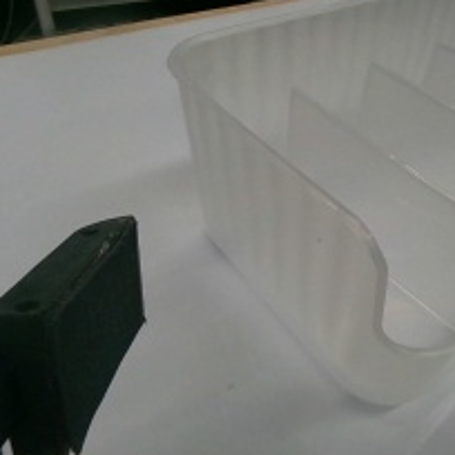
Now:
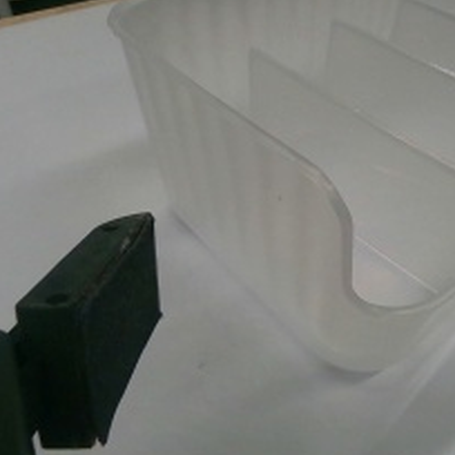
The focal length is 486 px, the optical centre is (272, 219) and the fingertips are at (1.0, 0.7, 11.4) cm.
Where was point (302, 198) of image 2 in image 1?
[339, 241]
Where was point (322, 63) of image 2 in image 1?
[358, 105]
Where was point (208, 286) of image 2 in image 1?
[239, 311]
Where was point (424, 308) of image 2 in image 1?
[449, 351]
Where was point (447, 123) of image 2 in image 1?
out of view
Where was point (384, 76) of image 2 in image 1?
[416, 121]
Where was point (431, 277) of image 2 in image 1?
out of view
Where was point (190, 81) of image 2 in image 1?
[234, 119]
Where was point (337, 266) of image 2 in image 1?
[370, 309]
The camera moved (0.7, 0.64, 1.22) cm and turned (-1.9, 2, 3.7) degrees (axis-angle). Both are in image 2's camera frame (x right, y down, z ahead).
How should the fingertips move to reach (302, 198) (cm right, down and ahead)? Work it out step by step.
Match in image 1: (339, 241)
Lens distortion: small
With the camera's turn undone = (339, 241) rotated by (1.9, -2, -3.7) degrees = (323, 221)
Disparity in y = 221 − 198 = 23 px
Pixels from centre = 221 − 219 = 2 px
Depth = (focal length × move down − pixels from centre × move ahead) ÷ disparity = (486 × 0.64 − 2 × 1.22) ÷ 23 = (311.04 − 2.44) ÷ 23 = 308.6 ÷ 23 = 13.4 cm
Right of the camera = (x − centre x) × depth ÷ focal length = (302 − 272) × 13.4 ÷ 486 = 0.8 cm
Down from the camera = (y − centre y) × depth ÷ focal length = (198 − 219) × 13.4 ÷ 486 = -0.6 cm
From the fingertips = (right, down, depth) − fingertips = (0.8, -0.6, 13.4) − (1.0, 0.7, 11.4) = (-0.2, -1.3, 2.0) cm
Would the fingertips close on that exact spot? no
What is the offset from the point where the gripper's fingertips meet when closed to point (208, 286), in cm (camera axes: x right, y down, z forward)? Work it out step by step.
Match in image 1: (239, 311)
Lens distortion: small
With the camera's turn undone = (239, 311) rotated by (1.9, -2, -3.7) degrees = (228, 297)
Disparity in x = 228 − 208 = 20 px
Pixels from centre = 228 − 272 = -44 px
Depth = (focal length × move right − pixels from centre × move ahead) ÷ disparity = (486 × 0.7 − (-44) × 1.22) ÷ 20 = (340.2 − (-53.68)) ÷ 20 = 393.88 ÷ 20 = 19.7 cm
Right of the camera = (x − centre x) × depth ÷ focal length = (208 − 272) × 19.7 ÷ 486 = -2.6 cm
Down from the camera = (y − centre y) × depth ÷ focal length = (286 − 219) × 19.7 ÷ 486 = 2.7 cm
From the fingertips = (right, down, depth) − fingertips = (-2.6, 2.7, 19.7) − (1.0, 0.7, 11.4) = (-3.6, 2.0, 8.3) cm
Would the fingertips close on that exact spot? no
